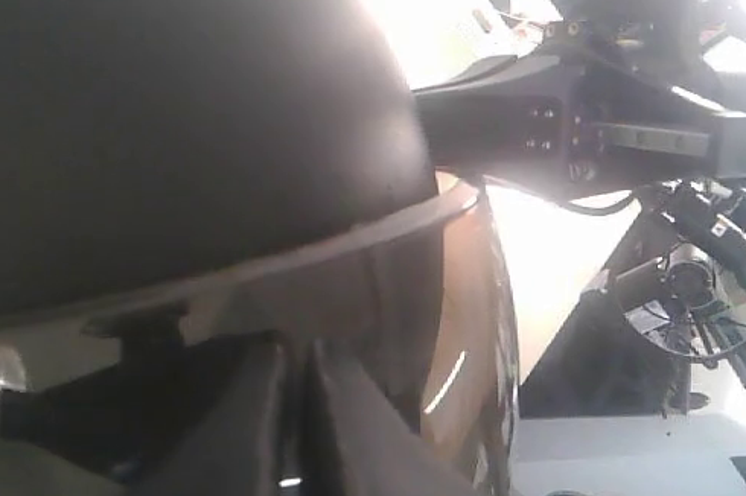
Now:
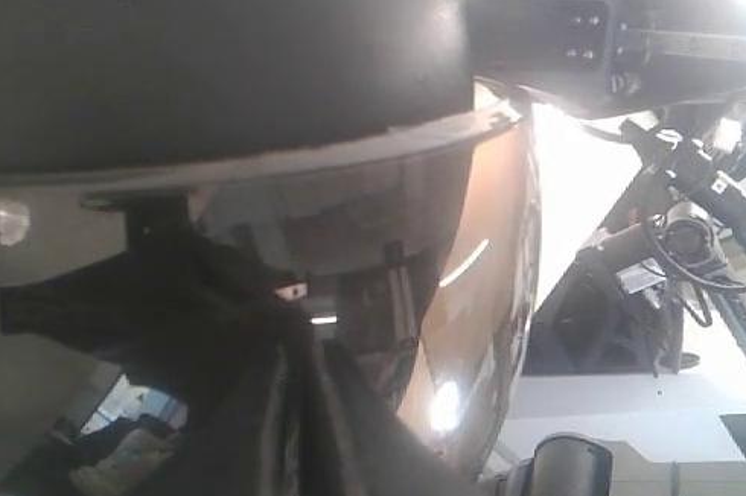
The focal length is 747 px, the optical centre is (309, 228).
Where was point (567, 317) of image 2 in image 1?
[573, 358]
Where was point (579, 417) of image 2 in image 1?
[587, 461]
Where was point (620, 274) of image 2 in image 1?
[626, 315]
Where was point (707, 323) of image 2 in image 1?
[712, 365]
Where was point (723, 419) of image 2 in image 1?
[734, 461]
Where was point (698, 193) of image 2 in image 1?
[698, 236]
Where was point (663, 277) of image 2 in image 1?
[666, 320]
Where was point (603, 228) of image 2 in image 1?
[607, 270]
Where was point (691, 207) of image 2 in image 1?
[692, 250]
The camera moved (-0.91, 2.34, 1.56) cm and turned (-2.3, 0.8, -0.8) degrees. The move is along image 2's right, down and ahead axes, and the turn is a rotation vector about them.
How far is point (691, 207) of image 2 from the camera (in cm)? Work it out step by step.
Match in image 1: (692, 250)
Lens distortion: small
Corrected for the turn = (692, 250) rotated by (2.3, -0.8, 0.8) degrees = (679, 225)
Parallax in y = 225 - 207 = 18 px
Pixels from centre = 225 - 228 = -3 px
Depth = (focal length * move down - pixels from centre * move ahead) / parallax = (747 * 2.34 - (-3) * 1.56) / 18 = (1747.98 - (-4.68)) / 18 = 1752.66 / 18 = 97.4 cm
